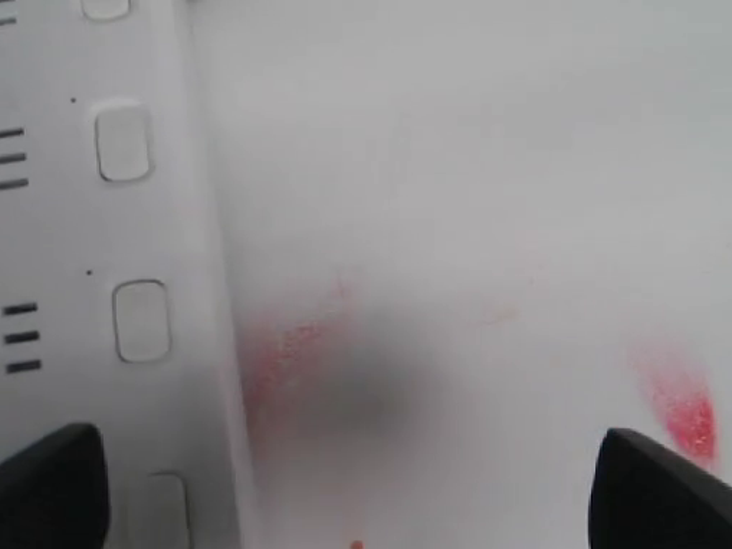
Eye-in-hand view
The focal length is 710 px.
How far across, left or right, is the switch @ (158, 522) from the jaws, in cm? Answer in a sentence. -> Measured left/right from the fingertips, the switch @ (158, 522) sits 3.8 centimetres to the left.
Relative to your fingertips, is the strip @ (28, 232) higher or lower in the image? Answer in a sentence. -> In the image, the strip @ (28, 232) appears higher than the fingertips.
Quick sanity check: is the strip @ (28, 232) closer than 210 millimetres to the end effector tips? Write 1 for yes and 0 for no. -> 1
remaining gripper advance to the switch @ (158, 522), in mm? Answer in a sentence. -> For the fingertips to be even with the switch @ (158, 522), the arm must advance 21 millimetres.
